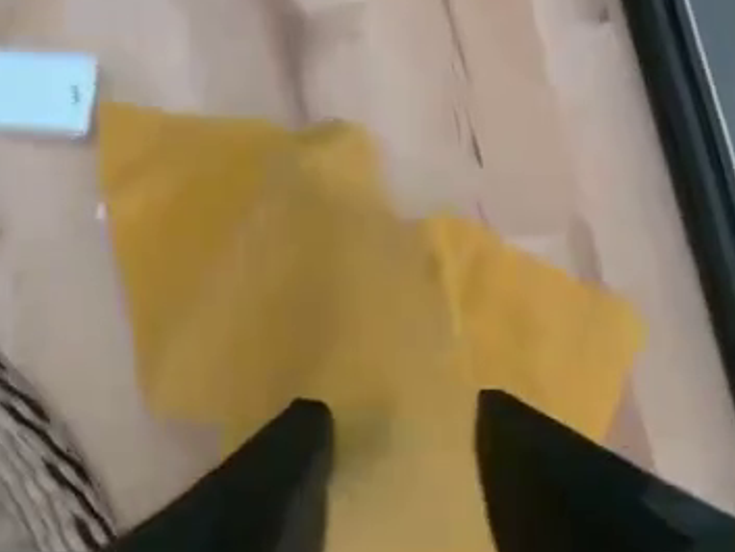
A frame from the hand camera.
> How far apart, point to point, are point (396,359) and the small white tag seen at (36,90)? Use millimeters. Format: JSON
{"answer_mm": 190}
> is the camera less than 430 millimeters away from the small white tag seen at (36,90)
Format: JSON
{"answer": true}
> how far point (307,63) from point (140,121)
Use millimeters. Format: JSON
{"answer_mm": 80}
> Tell me the distance from the viewpoint to point (140,121). Use millimeters. Format: JSON
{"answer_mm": 287}
> What's the depth to point (307,63)? Use millimeters. Format: JSON
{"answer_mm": 312}
